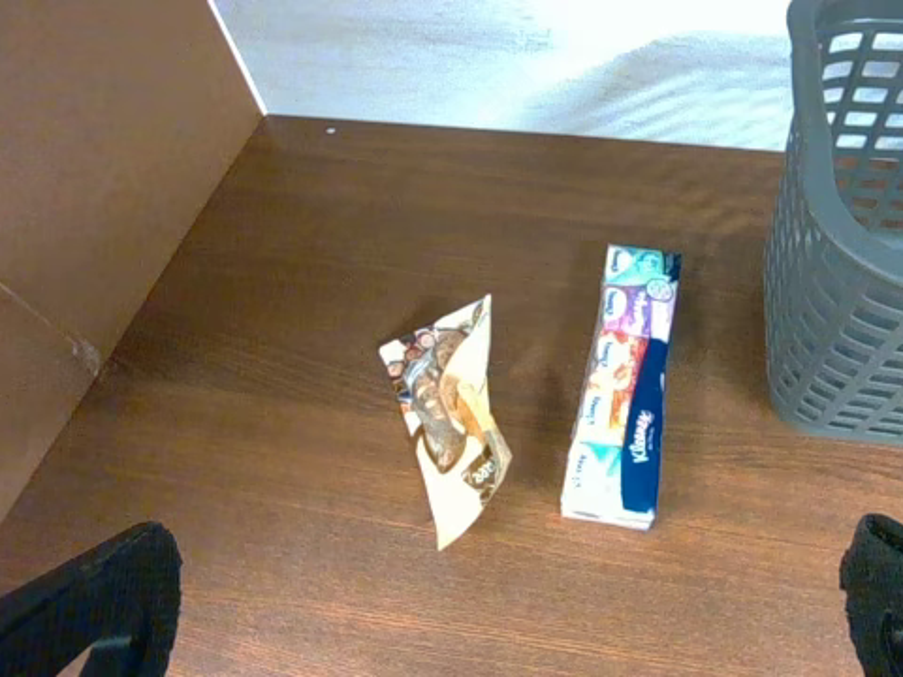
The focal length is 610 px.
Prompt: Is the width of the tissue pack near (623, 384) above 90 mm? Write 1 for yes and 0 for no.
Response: 0

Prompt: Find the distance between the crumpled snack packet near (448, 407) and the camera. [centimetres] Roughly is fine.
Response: 53 cm from the camera.

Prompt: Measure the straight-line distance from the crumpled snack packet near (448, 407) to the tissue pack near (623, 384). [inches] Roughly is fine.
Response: approx 6 in

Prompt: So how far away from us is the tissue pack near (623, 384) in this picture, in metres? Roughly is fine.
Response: Looks like 0.52 m.

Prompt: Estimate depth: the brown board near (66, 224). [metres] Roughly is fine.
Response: I'd say 0.57 m.

